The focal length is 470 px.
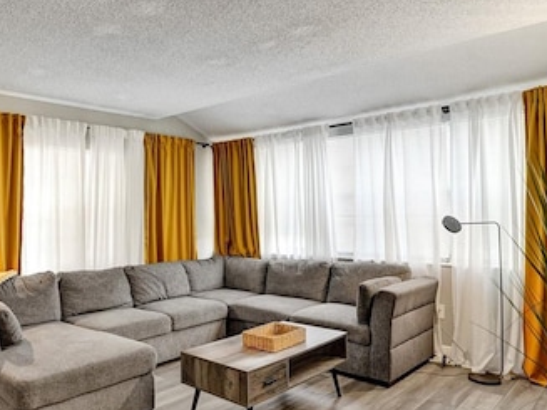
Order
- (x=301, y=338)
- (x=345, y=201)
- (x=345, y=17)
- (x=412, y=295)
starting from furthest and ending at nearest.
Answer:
(x=345, y=201)
(x=412, y=295)
(x=301, y=338)
(x=345, y=17)

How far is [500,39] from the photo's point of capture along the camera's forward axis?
3.60 meters

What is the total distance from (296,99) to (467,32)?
1.89 meters

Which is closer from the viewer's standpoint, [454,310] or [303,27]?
[303,27]

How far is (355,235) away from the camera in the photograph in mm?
4929

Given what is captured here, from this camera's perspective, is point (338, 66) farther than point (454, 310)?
No

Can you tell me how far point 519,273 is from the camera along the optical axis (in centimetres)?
409

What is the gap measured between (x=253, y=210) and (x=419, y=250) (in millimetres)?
1907

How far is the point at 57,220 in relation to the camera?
13.6ft

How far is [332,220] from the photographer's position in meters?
5.12

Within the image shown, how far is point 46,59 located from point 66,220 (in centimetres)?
169

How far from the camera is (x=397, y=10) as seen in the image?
9.07ft

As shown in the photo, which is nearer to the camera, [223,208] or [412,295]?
[412,295]

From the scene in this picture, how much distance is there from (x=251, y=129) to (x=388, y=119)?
65.2 inches

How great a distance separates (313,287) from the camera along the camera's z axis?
4.85 meters

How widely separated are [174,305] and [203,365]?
164cm

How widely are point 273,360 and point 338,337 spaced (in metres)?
0.74

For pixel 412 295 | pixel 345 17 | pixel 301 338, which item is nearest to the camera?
pixel 345 17

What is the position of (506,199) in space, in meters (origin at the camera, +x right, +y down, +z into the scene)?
(1.81, -0.03, 4.21)

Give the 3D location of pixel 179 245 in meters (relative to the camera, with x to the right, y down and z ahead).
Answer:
(-1.12, 0.47, 5.42)

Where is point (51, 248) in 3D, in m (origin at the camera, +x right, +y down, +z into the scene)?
(-2.08, 0.41, 4.09)

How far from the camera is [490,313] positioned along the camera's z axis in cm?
423

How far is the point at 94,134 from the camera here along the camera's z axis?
449cm
